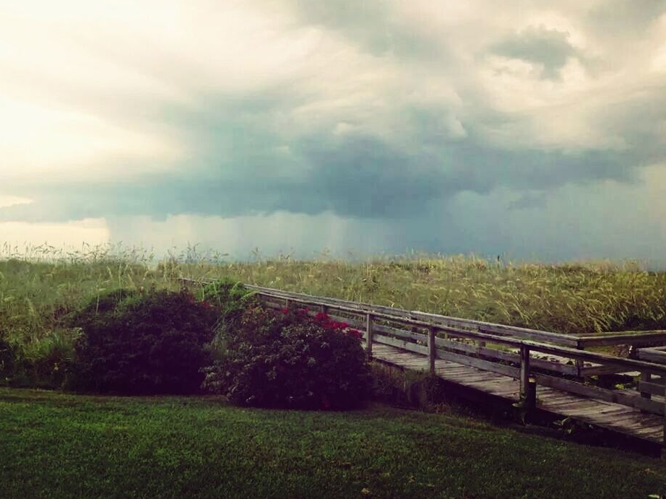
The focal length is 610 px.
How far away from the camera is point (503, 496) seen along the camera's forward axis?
6131 millimetres

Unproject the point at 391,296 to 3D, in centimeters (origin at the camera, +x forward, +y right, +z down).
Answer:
(1931, 187, 150)

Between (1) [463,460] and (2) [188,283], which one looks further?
(2) [188,283]

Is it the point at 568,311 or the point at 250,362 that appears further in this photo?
the point at 568,311

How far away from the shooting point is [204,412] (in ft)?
29.5

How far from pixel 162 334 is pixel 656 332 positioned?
9091 mm

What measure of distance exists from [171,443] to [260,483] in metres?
1.67

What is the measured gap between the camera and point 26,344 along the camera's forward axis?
42.0 feet

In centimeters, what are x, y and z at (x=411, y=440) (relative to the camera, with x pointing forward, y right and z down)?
(766, 99, 242)

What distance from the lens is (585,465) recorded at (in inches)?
280

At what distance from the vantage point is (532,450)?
24.8 feet

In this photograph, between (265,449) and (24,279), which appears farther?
(24,279)

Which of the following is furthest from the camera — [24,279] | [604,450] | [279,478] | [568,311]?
[24,279]

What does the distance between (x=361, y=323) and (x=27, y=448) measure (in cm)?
810

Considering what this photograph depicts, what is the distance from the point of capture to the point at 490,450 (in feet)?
24.4

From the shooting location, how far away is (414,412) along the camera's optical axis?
9.49 meters

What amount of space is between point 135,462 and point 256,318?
4.57 metres

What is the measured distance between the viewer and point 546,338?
11399 mm

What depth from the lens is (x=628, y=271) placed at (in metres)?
22.7

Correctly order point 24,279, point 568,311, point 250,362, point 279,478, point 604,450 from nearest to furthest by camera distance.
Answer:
1. point 279,478
2. point 604,450
3. point 250,362
4. point 568,311
5. point 24,279

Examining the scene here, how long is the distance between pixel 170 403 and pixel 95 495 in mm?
3859

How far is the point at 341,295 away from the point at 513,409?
11.0 m

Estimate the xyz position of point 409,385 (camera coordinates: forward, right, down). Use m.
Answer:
(10.48, 1.33, 2.36)
